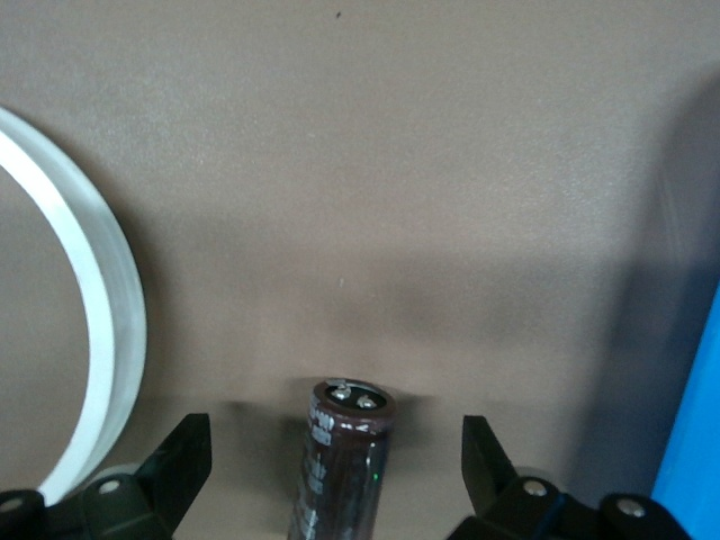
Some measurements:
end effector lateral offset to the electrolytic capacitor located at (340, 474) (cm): 0.3 right
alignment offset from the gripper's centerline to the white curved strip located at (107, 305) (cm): 6.5 left, 5.6 up
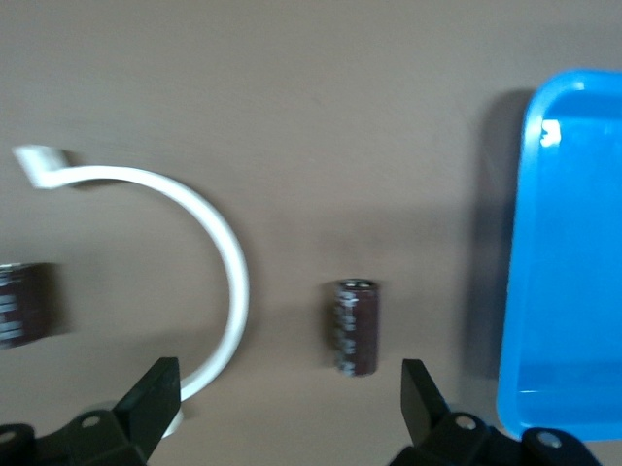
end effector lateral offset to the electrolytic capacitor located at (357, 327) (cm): 3.9 right
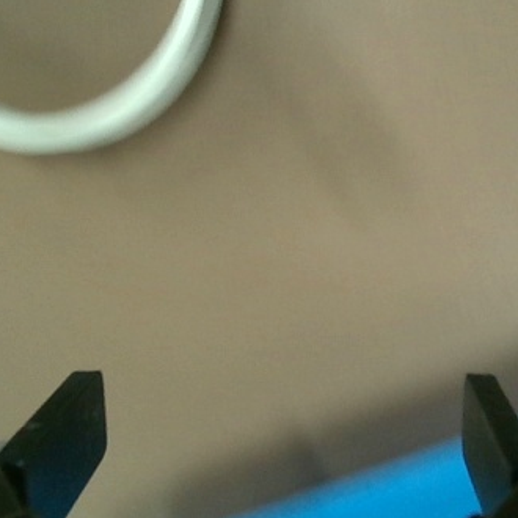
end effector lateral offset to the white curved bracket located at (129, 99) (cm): 6.9 left
